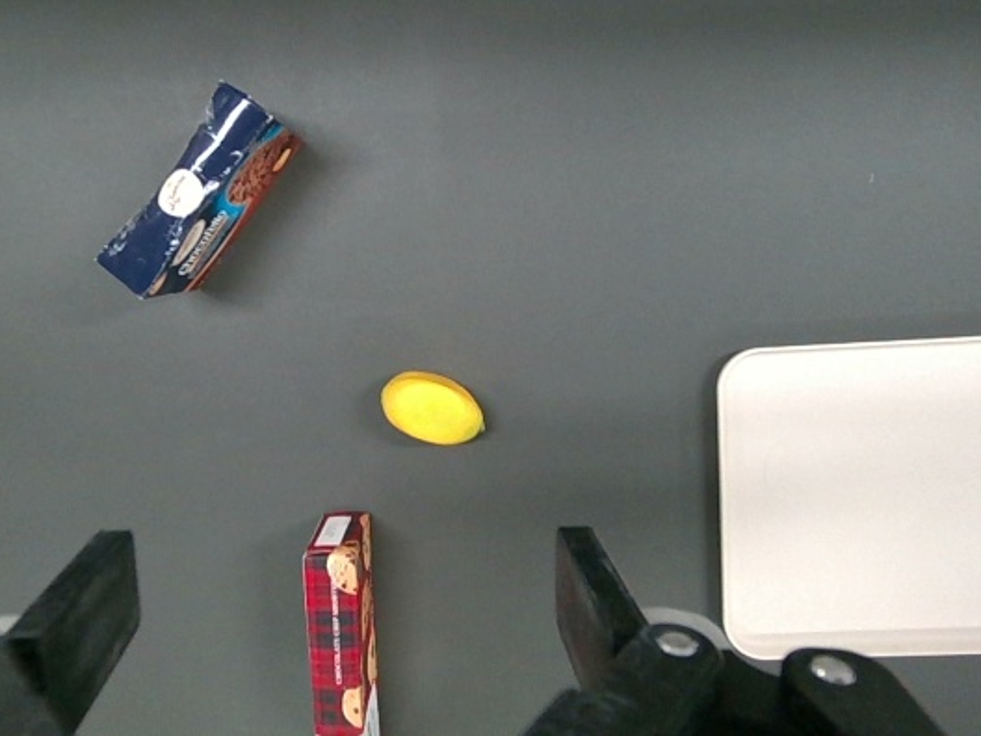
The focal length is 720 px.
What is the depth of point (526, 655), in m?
0.611
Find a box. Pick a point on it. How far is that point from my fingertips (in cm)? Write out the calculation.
Where the fingertips would meet: at (340, 530), depth ≈ 16.3 cm
Box: at (162, 253), depth ≈ 49.2 cm
Forward = object depth - fingertip depth = 49.2 - 16.3 = 32.9 cm
Right of the fingertips ≈ -14.6 cm
Down from the fingertips ≈ -8.4 cm
Total distance = sqrt(forward^2 + right^2 + down^2) = sqrt(32.9^2 + (-14.6)^2 + (-8.4)^2) = 37.0 cm
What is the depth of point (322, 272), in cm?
58.6
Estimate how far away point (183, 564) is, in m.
0.614
